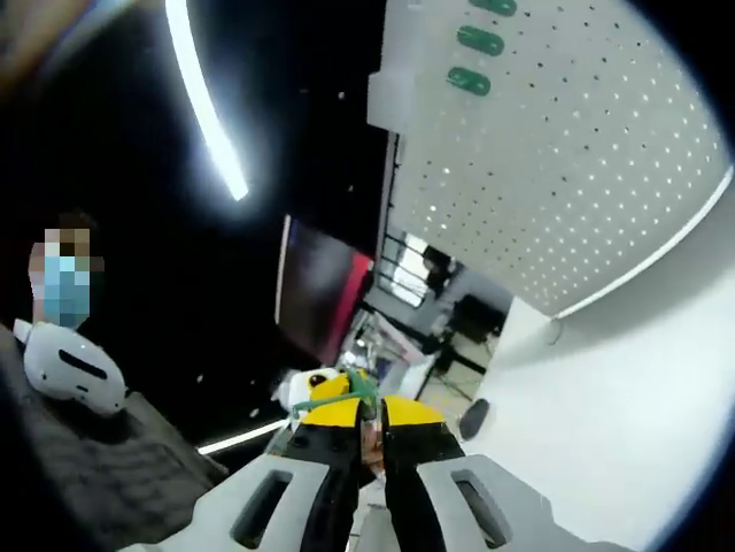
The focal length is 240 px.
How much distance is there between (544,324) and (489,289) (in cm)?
219.5

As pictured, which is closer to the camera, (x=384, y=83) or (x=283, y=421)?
(x=384, y=83)

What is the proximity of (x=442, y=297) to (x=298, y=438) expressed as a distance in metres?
2.949

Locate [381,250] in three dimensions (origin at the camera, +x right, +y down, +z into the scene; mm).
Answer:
(230, -812, 5716)

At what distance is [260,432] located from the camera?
4.203 metres

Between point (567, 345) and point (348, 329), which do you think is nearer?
point (567, 345)

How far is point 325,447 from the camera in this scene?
6.4 centimetres

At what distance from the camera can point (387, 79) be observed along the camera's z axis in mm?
2084

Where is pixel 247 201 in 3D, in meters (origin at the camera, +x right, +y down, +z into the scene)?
(-1.339, -0.889, 2.271)

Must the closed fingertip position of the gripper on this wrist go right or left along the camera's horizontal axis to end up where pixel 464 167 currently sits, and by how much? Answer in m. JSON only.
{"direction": "right", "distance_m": 0.103}

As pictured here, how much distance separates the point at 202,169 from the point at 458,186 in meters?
2.355

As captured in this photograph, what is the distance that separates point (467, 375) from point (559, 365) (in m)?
2.750

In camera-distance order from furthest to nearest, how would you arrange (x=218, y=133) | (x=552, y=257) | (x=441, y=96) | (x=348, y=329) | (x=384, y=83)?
(x=384, y=83)
(x=218, y=133)
(x=348, y=329)
(x=552, y=257)
(x=441, y=96)

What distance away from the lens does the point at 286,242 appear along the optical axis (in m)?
0.820

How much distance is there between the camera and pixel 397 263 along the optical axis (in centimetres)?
564.2

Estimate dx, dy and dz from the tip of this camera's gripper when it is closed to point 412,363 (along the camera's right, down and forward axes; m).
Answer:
(0.159, 0.276, 0.846)

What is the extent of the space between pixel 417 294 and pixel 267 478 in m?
5.543

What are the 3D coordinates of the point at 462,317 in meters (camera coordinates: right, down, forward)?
(0.976, 0.361, 2.500)

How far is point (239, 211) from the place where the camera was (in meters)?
2.245

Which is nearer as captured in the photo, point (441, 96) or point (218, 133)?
point (441, 96)

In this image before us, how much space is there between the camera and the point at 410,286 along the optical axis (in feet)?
18.228

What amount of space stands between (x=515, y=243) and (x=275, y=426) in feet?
19.855

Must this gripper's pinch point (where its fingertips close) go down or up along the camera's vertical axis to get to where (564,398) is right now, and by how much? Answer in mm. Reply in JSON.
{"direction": "down", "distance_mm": 106}

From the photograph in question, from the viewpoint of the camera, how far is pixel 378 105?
239.2 centimetres

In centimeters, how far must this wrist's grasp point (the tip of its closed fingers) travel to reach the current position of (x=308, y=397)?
14.9

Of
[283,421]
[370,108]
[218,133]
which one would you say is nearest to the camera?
[218,133]

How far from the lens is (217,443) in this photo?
296.1 cm
